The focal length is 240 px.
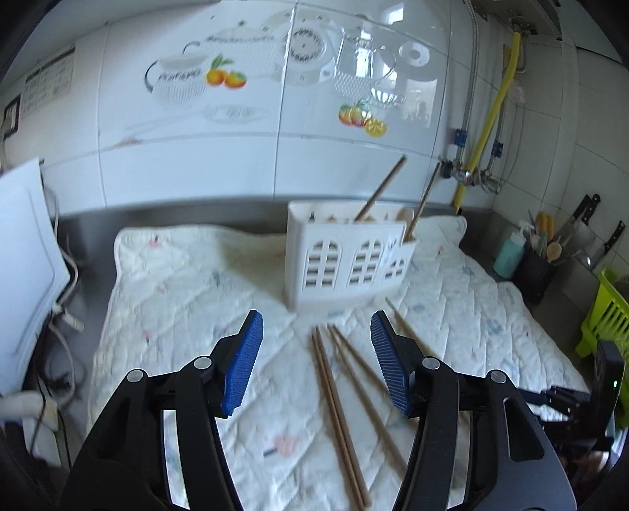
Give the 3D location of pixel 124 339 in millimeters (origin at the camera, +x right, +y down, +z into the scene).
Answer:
(-258, 115, 234)

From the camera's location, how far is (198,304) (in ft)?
1.050

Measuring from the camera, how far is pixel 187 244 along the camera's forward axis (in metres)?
0.370

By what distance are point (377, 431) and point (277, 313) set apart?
0.207m

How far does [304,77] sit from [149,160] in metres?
0.289

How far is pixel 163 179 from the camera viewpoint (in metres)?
0.336

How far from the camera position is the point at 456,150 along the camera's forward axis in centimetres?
46.5

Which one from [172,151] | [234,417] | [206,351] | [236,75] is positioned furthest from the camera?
[172,151]

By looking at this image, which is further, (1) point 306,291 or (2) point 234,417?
(1) point 306,291

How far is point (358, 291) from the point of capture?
0.347 meters

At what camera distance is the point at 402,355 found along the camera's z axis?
0.079 m

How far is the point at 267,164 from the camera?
0.383 metres

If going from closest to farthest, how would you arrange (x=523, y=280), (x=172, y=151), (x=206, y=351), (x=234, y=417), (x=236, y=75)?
(x=234, y=417) < (x=206, y=351) < (x=236, y=75) < (x=172, y=151) < (x=523, y=280)

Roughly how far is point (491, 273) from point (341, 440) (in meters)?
0.559

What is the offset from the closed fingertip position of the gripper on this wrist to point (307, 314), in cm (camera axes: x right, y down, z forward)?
(-1.3, 5.1, 20.7)

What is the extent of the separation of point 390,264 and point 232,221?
26.4 cm

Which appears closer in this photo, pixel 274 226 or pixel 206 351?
pixel 206 351

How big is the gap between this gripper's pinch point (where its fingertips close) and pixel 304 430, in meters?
0.155

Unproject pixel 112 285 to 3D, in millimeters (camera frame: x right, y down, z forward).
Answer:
(-369, 56, 319)

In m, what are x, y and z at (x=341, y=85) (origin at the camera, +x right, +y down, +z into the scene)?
(0.041, -0.285, 0.338)

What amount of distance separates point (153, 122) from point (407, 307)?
515mm

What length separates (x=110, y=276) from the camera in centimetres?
33.4

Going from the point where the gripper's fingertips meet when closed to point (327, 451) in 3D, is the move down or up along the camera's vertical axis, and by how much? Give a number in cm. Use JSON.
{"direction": "down", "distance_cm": 15.5}

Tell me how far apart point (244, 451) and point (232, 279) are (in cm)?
26.7

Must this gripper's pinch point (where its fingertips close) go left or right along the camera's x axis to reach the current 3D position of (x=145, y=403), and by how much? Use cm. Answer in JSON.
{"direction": "left", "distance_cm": 5.1}

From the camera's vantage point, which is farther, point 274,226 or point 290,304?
point 274,226

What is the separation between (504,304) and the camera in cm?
38.7
